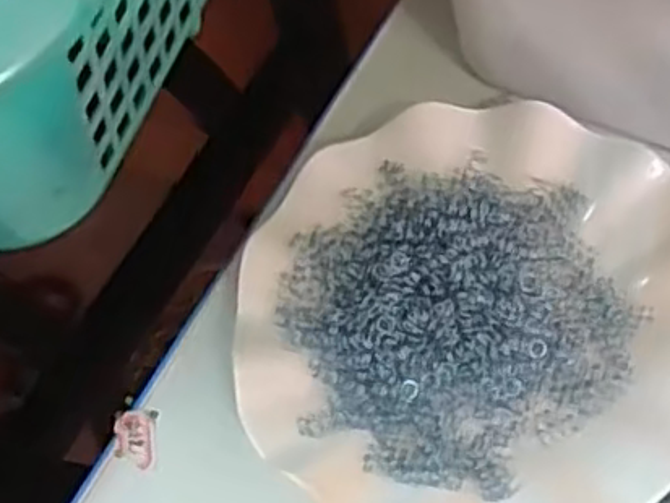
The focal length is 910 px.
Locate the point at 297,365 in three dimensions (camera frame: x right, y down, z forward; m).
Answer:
(-0.013, 0.043, 0.341)

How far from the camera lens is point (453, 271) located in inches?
13.34

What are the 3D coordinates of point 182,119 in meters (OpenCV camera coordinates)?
(-0.085, -0.075, 0.555)

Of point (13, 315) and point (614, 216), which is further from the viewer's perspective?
point (13, 315)

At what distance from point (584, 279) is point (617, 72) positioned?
0.08 meters

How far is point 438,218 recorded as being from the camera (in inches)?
13.89

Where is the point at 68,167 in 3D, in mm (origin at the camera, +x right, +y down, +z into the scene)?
(-67, -21, 252)

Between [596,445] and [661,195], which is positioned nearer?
[596,445]

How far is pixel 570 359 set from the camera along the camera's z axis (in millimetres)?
331

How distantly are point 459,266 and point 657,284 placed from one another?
0.08 metres

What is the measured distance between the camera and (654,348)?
0.33 m

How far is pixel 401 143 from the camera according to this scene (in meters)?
0.38

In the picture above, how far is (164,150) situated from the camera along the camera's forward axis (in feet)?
1.80

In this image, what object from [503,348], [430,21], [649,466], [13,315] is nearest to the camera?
[649,466]

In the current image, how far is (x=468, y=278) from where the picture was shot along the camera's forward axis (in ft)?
1.11

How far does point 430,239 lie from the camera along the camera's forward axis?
34.8cm

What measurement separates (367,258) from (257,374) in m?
0.06

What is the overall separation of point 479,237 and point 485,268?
0.01 meters

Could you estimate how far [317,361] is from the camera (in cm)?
34.1

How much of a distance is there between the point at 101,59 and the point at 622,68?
20.1 cm

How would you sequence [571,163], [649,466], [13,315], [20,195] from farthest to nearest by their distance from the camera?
[13,315], [571,163], [649,466], [20,195]

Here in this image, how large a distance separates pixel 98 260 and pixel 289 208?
7.55 inches

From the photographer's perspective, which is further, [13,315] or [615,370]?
[13,315]
